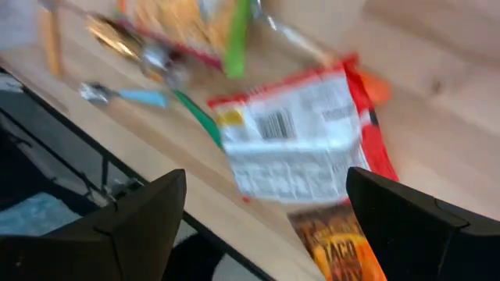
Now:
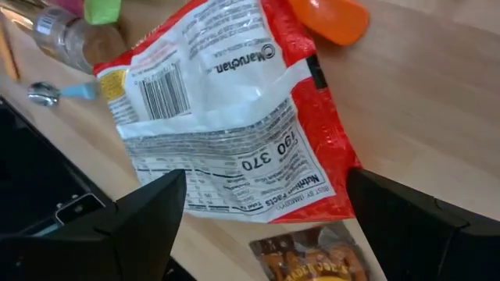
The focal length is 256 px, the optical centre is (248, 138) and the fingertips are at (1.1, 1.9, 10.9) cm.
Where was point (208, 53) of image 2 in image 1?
[319, 110]
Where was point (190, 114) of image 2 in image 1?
[297, 142]
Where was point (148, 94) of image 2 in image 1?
[263, 126]
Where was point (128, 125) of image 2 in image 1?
[240, 144]
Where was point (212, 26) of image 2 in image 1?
[323, 95]
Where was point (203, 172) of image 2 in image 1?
[295, 174]
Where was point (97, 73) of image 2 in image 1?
[215, 105]
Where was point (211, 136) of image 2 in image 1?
[312, 155]
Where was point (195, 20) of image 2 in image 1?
[311, 89]
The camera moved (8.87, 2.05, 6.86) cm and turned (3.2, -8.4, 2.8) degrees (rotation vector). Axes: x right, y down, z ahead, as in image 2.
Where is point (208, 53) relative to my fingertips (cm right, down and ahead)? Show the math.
In image 1: (319, 110)
Lens distortion: small
With the camera's turn undone = (319, 110) rotated by (-3.2, 8.4, -2.8) degrees = (360, 119)
Shift in x = 360 − 208 = 152 px
Pixels from centre = 360 − 248 = 112 px
Depth = (focal length × move right − pixels from centre × move ahead) ÷ shift = (256 × 8.87 − 112 × 6.86) ÷ 152 = (2270.72 − 768.32) ÷ 152 = 1502.4 ÷ 152 = 9.9 cm
Right of the camera = (x − centre x) × depth ÷ focal length = (208 − 248) × 9.9 ÷ 256 = -1.5 cm
Down from the camera = (y − centre y) × depth ÷ focal length = (53 − 138) × 9.9 ÷ 256 = -3.3 cm
From the fingertips = (right, down, depth) − fingertips = (-1.5, -3.3, 9.9) − (1.1, 1.9, 10.9) = (-2.6, -5.2, -1.0) cm
Between the fingers? no
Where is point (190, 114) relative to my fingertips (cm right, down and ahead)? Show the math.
In image 1: (297, 142)
Lens distortion: small
With the camera's turn undone = (297, 142) rotated by (-3.2, 8.4, -2.8) degrees = (338, 153)
Shift in x = 338 − 190 = 148 px
Pixels from centre = 338 − 248 = 90 px
Depth = (focal length × move right − pixels from centre × move ahead) ÷ shift = (256 × 8.87 − 90 × 6.86) ÷ 148 = (2270.72 − 617.4) ÷ 148 = 1653.32 ÷ 148 = 11.2 cm
Right of the camera = (x − centre x) × depth ÷ focal length = (190 − 248) × 11.2 ÷ 256 = -2.5 cm
Down from the camera = (y − centre y) × depth ÷ focal length = (114 − 138) × 11.2 ÷ 256 = -1.0 cm
From the fingertips = (right, down, depth) − fingertips = (-2.5, -1.0, 11.2) − (1.1, 1.9, 10.9) = (-3.6, -2.9, 0.3) cm
Between the fingers? no
